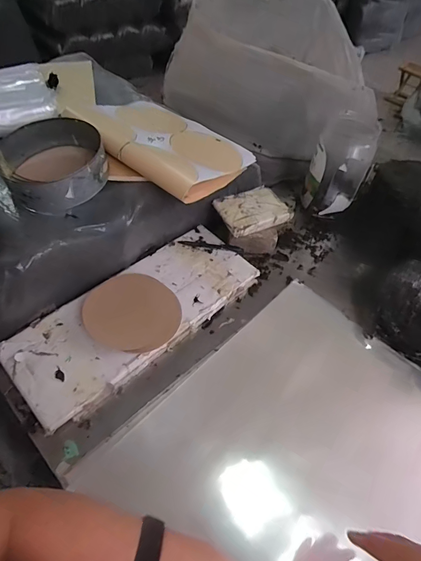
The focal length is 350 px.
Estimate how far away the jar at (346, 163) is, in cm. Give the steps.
Edge pixels: (357, 112), (319, 216)
Real size: about 24.7 cm
Size in pixels = sqrt((357 - 319)^2 + (216 - 112)^2) = 111 px
Distance from the camera = focal length * real size / size in pixels = 350 * 24.7 / 111 = 77.9 cm
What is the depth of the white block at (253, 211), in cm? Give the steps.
Edge pixels: (222, 219), (283, 202)
Real size: about 13.5 cm
Size in pixels = sqrt((283 - 222)^2 + (219 - 202)^2) = 63 px
Distance from the camera = focal length * real size / size in pixels = 350 * 13.5 / 63 = 75.0 cm
